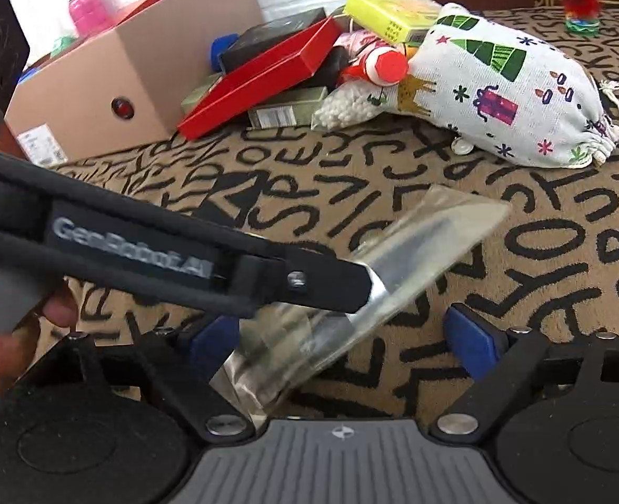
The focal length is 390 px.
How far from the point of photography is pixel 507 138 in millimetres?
189

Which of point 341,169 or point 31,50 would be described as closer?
point 341,169

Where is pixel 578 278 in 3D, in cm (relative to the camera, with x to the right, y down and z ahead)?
(11.8, 1.4, 14.4)

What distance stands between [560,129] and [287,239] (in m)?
0.161

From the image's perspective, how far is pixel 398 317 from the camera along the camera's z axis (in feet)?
0.539

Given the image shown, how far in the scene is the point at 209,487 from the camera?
4.6 cm

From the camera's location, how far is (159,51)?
1.033 ft

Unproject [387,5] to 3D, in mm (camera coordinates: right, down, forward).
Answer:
(58, -191, 258)

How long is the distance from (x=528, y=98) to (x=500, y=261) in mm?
89

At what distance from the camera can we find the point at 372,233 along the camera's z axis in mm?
202

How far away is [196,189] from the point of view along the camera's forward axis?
0.274m

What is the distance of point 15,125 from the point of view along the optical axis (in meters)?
0.374

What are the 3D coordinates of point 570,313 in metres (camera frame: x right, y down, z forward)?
(0.106, 0.028, 0.135)

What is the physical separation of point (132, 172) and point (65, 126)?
0.131 metres

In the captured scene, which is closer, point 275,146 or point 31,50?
point 275,146

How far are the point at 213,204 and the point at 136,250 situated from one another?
18.8 centimetres

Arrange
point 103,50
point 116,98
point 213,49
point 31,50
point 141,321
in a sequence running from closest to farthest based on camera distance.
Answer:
point 141,321, point 103,50, point 116,98, point 213,49, point 31,50

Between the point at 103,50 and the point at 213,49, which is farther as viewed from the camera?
the point at 213,49

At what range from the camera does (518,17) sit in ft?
1.153

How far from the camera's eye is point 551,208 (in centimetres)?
17.6

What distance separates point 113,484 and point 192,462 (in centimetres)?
1.3

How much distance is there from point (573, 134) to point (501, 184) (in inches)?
1.99

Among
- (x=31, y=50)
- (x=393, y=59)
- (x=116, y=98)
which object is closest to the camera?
(x=393, y=59)
